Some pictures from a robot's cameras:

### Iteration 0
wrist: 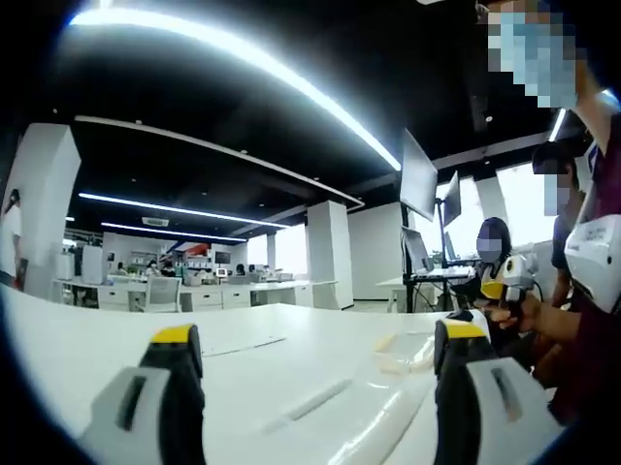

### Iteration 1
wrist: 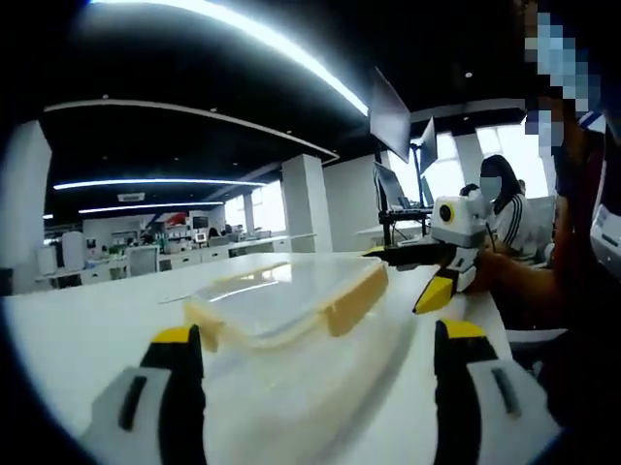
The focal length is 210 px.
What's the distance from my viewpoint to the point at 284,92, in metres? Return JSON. {"estimate_m": 2.41}
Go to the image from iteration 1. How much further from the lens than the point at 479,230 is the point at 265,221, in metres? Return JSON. {"estimate_m": 5.85}
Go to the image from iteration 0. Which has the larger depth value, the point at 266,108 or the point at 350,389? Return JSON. {"estimate": "point at 266,108"}
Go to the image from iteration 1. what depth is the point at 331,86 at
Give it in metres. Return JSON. {"estimate_m": 2.02}
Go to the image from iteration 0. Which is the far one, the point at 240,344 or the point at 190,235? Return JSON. {"estimate": "point at 190,235"}
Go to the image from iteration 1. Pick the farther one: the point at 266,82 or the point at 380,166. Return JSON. {"estimate": "point at 266,82"}
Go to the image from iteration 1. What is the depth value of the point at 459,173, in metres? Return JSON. {"estimate_m": 3.55}
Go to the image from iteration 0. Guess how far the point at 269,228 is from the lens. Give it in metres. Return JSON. {"estimate_m": 6.44}
